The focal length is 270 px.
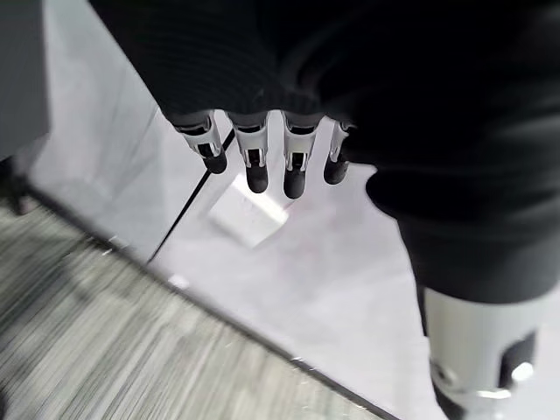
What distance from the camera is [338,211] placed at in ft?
1.06

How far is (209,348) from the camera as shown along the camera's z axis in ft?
2.15

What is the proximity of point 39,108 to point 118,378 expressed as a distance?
492 mm

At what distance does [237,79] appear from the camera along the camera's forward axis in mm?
69

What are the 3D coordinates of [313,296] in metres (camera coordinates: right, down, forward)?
(0.047, 0.123, 0.475)

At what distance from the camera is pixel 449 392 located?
3.39 inches

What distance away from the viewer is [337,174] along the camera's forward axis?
15.7 centimetres

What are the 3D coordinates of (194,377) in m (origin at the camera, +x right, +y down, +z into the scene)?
(-0.205, 0.340, 0.612)

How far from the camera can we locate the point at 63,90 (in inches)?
13.04

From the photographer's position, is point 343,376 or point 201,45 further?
point 343,376

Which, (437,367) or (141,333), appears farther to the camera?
(141,333)

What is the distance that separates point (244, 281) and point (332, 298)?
0.17 metres

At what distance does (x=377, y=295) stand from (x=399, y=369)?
258 mm

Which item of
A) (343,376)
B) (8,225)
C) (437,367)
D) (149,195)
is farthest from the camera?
(343,376)

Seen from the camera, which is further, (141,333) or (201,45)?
(141,333)

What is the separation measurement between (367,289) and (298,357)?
38.7 centimetres

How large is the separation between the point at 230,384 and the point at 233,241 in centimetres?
41.2

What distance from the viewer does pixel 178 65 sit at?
0.07 metres

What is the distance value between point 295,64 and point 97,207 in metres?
0.57

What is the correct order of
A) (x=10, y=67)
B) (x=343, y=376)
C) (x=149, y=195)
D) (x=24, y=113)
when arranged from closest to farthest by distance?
(x=10, y=67)
(x=24, y=113)
(x=149, y=195)
(x=343, y=376)

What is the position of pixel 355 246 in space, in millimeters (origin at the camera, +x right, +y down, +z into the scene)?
(90, 27, 355)

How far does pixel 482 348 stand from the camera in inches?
2.86

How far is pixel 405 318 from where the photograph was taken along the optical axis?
42.9 centimetres
